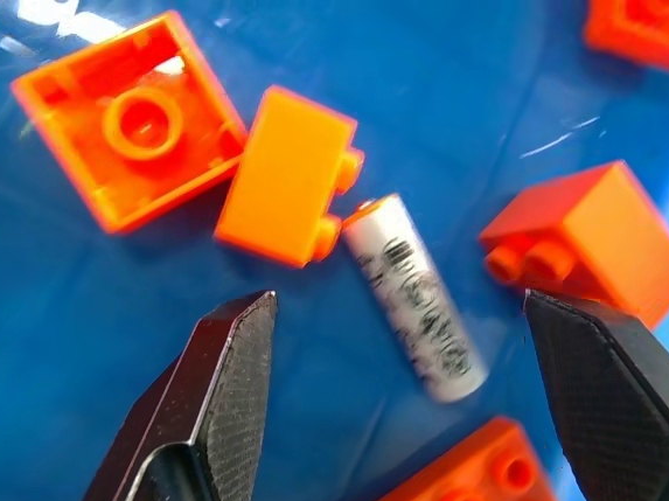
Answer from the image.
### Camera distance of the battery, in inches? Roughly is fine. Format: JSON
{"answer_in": 4}

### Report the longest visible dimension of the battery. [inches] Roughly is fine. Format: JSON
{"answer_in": 2}

